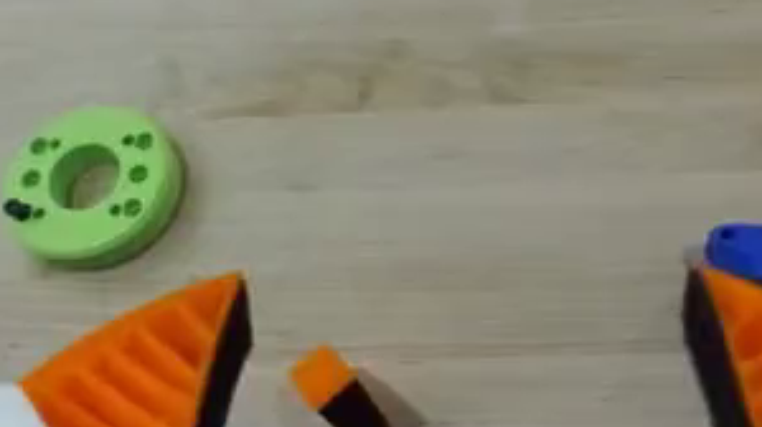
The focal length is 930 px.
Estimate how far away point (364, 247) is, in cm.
46.1
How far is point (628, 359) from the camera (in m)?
0.422
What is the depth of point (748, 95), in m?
0.471
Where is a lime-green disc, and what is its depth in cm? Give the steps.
Position in the image: (87, 232)
Opposite edges: (30, 251), (156, 125)
Size in the image = √((156 − 30)² + (251 − 125)²) = 178 px
True size ≈ 8.8 cm
Depth = focal length × true size ÷ size in the image = 930 × 8.8 ÷ 178 = 46.0 cm
